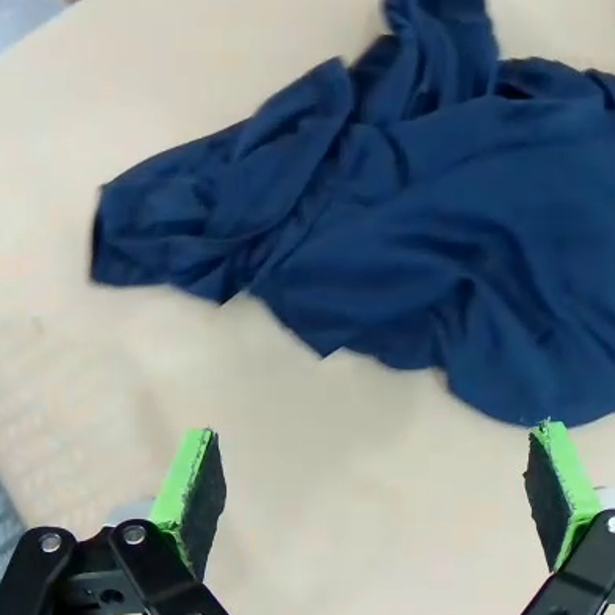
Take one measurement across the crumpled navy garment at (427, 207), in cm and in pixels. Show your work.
True size ≈ 21.4 cm
Edges: (376, 358), (490, 22)
Apparent size = √((490 - 376)² + (358 - 22)²) = 355 px
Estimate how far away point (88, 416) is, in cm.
32.9
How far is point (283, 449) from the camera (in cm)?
33.5
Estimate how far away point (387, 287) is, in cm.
29.1
